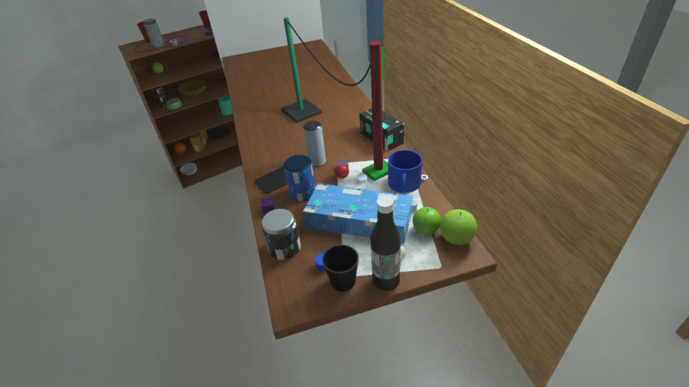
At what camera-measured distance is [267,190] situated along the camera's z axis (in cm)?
114.3

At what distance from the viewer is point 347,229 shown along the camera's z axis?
0.986 meters

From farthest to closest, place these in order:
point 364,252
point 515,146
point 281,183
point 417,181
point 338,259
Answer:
point 515,146 → point 281,183 → point 417,181 → point 364,252 → point 338,259

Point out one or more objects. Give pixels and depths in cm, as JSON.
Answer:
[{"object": "can", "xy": [300, 177], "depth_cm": 104.9}, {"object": "ball", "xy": [341, 170], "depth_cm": 114.0}, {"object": "jar", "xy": [281, 234], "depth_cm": 89.6}, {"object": "cube", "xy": [267, 205], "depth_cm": 105.6}]

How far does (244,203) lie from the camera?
2.495 m

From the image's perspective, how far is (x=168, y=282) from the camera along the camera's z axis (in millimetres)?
2065

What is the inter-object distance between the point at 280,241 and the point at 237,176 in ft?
6.278

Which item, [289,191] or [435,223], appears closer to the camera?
[435,223]

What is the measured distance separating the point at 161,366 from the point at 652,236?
243.2 centimetres

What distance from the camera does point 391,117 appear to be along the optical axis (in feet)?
4.154

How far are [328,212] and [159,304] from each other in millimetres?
1399

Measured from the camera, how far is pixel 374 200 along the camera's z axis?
3.278ft

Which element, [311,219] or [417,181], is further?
[417,181]

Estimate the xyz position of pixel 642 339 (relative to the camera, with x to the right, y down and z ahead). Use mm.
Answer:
(1220, 600, 1650)

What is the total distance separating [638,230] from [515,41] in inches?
59.91

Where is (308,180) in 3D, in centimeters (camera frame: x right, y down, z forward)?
(-9.5, -3.6, 106.7)

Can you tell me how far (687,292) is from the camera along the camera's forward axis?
1799mm

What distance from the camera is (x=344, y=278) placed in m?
0.828
